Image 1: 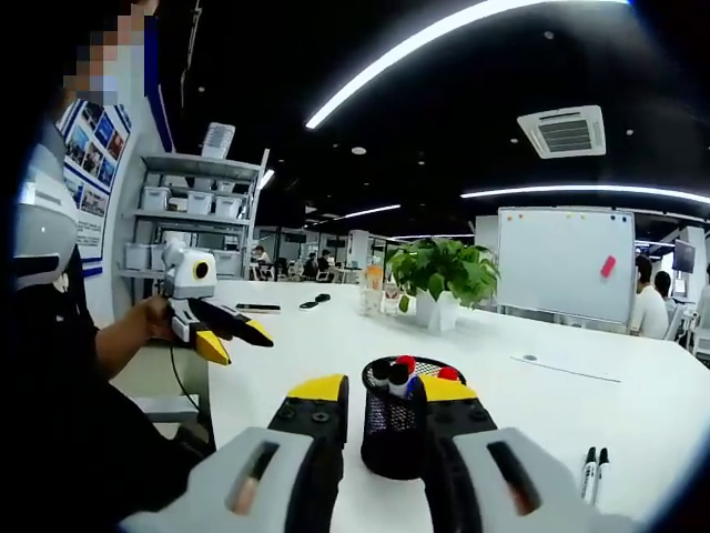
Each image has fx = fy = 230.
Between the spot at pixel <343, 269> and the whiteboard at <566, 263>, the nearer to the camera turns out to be the whiteboard at <566, 263>.
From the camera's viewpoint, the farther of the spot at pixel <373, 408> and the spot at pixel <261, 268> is the spot at pixel <261, 268>.
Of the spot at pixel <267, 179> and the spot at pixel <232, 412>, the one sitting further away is the spot at pixel <267, 179>.
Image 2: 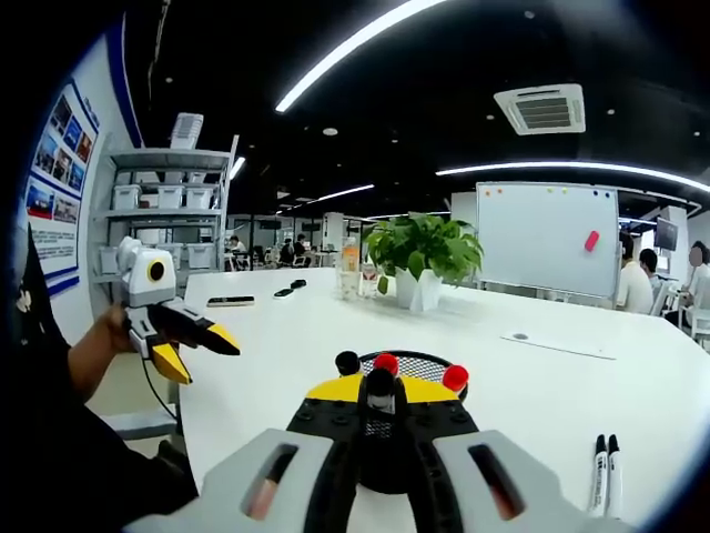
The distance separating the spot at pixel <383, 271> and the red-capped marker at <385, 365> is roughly 0.660 m.
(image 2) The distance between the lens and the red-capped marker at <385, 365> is 0.121 m.
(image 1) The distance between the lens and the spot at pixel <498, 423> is 0.222 m.
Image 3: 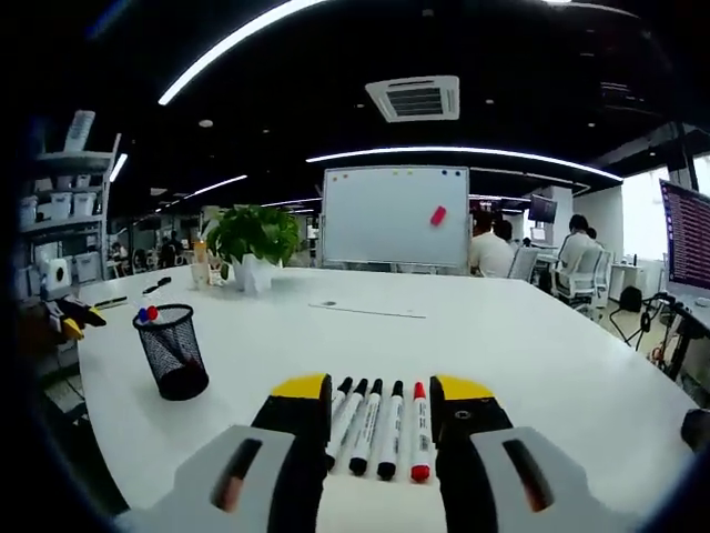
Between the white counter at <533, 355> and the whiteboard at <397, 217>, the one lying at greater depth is the whiteboard.
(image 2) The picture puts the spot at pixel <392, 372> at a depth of 0.118 m.
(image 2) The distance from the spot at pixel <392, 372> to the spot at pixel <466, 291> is 1.047 m.
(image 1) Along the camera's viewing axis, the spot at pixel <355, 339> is 0.572 m out.
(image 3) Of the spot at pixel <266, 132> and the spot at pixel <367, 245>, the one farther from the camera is the spot at pixel <266, 132>.
